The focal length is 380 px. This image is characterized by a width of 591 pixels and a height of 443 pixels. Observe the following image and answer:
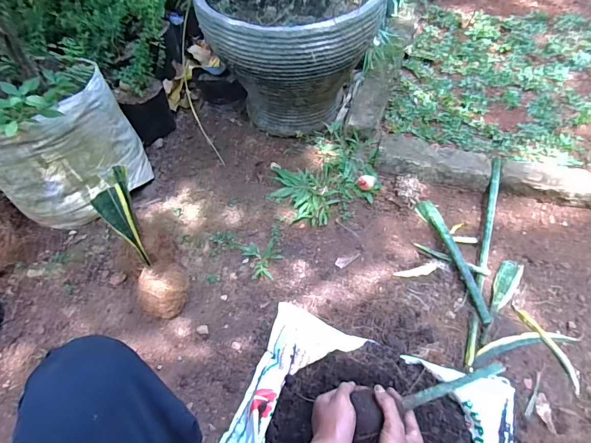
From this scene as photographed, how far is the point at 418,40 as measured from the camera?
1.24m

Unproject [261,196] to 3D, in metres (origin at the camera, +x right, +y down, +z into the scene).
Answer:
(-0.085, -0.062, 0.963)

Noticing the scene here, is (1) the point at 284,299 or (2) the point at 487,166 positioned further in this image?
(2) the point at 487,166

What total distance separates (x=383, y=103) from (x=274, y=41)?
1.290 feet

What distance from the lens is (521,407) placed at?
671 millimetres

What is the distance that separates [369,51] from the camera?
1099 mm

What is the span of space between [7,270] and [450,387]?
89.6 centimetres

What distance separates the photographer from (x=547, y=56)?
116.6cm

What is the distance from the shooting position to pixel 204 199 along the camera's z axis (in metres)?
0.95

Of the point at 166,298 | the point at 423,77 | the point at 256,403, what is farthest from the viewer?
the point at 423,77

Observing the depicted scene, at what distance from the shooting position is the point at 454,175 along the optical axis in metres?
0.90

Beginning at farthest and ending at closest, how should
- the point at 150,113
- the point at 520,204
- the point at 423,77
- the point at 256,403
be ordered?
the point at 423,77 > the point at 150,113 > the point at 520,204 > the point at 256,403

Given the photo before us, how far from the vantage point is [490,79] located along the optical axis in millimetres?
1121

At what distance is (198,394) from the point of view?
71.0 centimetres

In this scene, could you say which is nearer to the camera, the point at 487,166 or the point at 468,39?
the point at 487,166

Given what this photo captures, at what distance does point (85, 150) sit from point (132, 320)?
367mm

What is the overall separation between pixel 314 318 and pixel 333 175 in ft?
1.22

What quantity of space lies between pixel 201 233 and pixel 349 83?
1.937 ft

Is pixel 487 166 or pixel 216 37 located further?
pixel 487 166

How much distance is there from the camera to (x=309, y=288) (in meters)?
0.82

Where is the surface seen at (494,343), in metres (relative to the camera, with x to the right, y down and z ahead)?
(0.377, 0.231, 0.726)

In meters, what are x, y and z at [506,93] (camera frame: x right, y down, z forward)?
(0.592, -0.360, 1.075)

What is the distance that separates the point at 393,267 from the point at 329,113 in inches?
17.75
